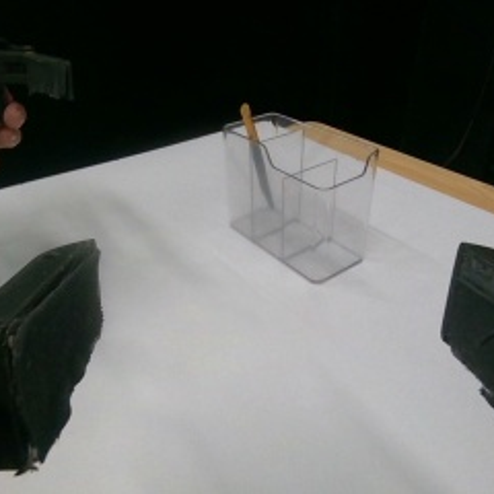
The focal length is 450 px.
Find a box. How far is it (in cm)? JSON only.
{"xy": [299, 184], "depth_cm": 33.2}
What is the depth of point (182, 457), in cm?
24.7
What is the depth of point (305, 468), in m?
0.24
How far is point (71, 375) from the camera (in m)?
0.08
